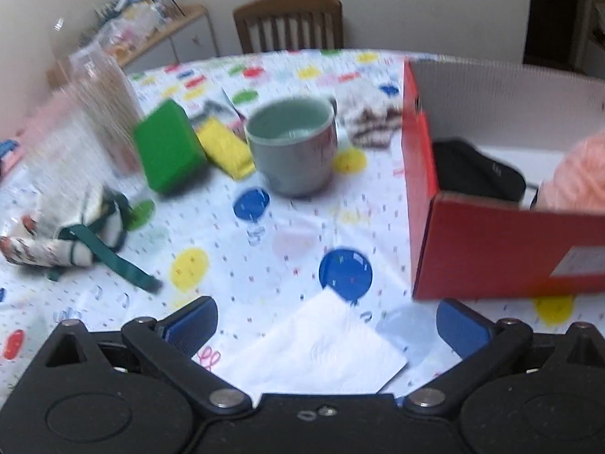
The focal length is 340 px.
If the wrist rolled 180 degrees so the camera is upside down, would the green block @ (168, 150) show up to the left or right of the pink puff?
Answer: right
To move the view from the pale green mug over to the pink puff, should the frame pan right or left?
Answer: right
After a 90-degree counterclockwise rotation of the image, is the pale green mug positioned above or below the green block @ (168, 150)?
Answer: above
